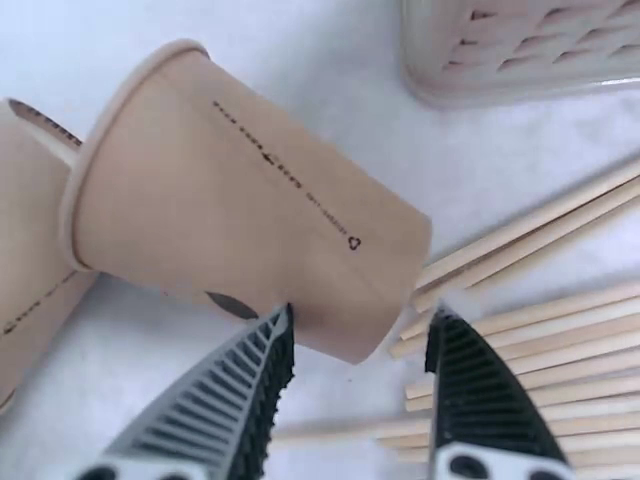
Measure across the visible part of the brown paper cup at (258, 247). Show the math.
Physical size: about 8.9 cm
Endpoints: (96, 124), (380, 340)
Size in the image = sqrt((380 - 96)^2 + (340 - 124)^2) = 357 px
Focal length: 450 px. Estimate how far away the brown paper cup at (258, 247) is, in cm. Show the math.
Depth = focal length * physical size / size in the image = 450 * 8.9 / 357 = 11.2 cm
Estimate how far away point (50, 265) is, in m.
0.139
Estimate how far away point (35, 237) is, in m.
0.132
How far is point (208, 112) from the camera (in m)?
0.110
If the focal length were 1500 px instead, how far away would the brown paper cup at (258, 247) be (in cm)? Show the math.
Depth = focal length * physical size / size in the image = 1500 * 8.9 / 357 = 37.4 cm
